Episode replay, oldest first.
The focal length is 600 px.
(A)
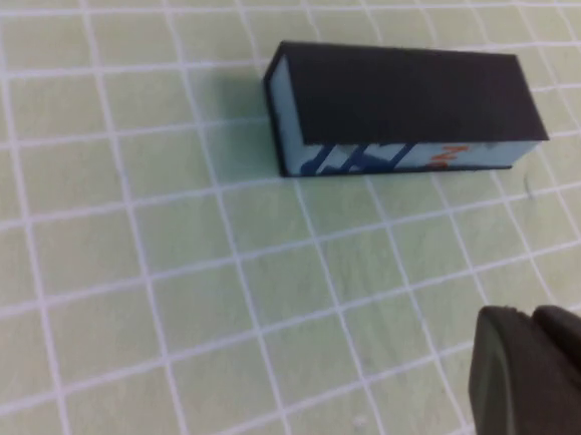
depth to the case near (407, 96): 346 millimetres
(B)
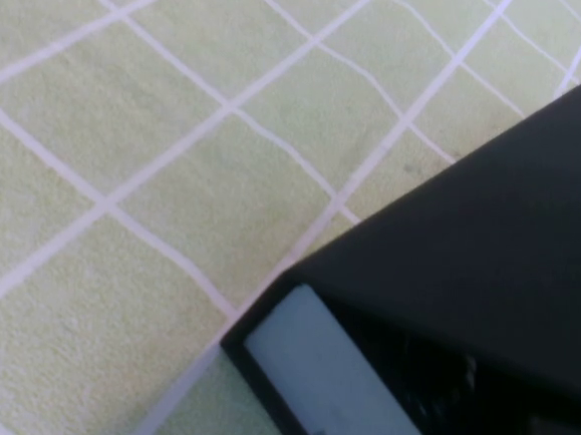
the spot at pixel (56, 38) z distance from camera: 152 millimetres
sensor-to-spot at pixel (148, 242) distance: 133 millimetres
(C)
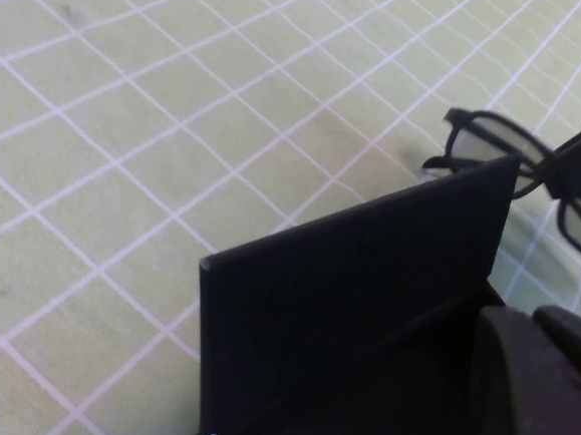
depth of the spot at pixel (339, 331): 246 millimetres
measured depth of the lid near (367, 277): 240 millimetres
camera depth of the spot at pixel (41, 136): 284 millimetres
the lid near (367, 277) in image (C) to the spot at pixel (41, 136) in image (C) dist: 165 millimetres
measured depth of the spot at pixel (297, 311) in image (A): 307 millimetres
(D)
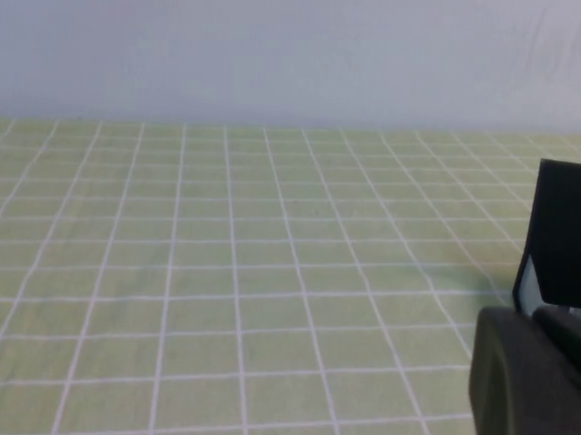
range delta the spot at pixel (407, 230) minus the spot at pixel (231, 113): -201 millimetres
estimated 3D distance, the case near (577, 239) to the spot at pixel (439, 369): 135 millimetres
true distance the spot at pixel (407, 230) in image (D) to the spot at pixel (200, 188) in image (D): 227 millimetres
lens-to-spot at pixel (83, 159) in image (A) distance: 307 millimetres
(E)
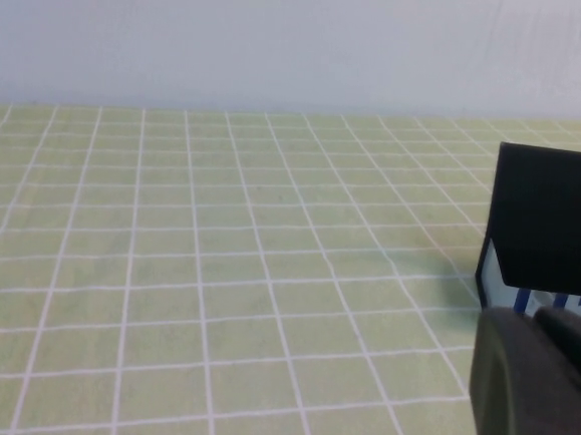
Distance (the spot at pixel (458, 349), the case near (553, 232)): 108 millimetres
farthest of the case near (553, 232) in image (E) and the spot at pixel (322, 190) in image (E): the spot at pixel (322, 190) in image (E)
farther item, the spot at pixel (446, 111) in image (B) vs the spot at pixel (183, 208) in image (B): the spot at pixel (446, 111) in image (B)
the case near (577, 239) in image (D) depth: 432 millimetres
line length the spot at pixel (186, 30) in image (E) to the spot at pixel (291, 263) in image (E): 372 millimetres
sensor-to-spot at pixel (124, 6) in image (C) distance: 361 millimetres
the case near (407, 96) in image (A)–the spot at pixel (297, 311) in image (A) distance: 138 millimetres
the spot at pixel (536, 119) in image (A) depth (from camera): 375 millimetres
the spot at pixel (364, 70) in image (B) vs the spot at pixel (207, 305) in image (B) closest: the spot at pixel (207, 305) in image (B)
